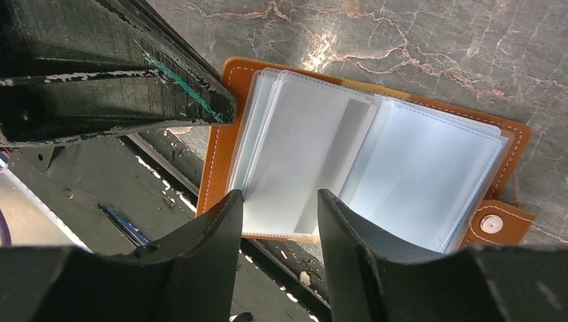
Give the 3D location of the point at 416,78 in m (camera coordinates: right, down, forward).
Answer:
(0.071, -0.044, 0.153)

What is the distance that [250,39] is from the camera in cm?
17.8

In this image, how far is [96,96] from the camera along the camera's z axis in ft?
0.34

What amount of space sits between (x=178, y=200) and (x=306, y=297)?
0.398 ft

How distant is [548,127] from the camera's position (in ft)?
0.45

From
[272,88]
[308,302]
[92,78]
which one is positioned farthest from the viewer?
[308,302]

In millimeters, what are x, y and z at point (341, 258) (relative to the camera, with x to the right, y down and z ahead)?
(18, 30, 89)

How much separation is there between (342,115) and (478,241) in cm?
8.9

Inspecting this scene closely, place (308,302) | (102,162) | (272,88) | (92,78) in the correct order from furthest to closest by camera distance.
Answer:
(102,162) > (308,302) > (272,88) > (92,78)

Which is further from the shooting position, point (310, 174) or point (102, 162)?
point (102, 162)

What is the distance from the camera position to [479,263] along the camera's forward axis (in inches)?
1.29

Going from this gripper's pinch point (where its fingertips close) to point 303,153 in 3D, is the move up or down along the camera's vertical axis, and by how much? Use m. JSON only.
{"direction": "up", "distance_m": 0.021}

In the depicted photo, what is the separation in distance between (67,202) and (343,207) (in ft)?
0.87

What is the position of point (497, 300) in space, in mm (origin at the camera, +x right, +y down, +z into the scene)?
(23, 15, 30)

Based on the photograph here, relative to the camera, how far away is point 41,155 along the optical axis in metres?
0.26

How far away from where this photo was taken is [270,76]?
122 mm

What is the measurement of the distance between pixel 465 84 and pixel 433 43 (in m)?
0.03

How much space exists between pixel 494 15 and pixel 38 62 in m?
0.19

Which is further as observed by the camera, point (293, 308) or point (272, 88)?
point (293, 308)

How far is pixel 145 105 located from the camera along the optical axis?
4.36 inches

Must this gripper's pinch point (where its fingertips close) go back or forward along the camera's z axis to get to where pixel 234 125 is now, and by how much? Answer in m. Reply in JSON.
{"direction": "back", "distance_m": 0.018}

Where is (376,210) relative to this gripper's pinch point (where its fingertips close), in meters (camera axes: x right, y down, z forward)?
(0.053, 0.009, 0.010)

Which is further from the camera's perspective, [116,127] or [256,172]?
[256,172]

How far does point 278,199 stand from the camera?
0.15 meters

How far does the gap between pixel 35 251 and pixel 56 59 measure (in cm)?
8.7

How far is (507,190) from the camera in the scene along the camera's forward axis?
14.9 centimetres

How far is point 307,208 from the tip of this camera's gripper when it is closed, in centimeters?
2.2
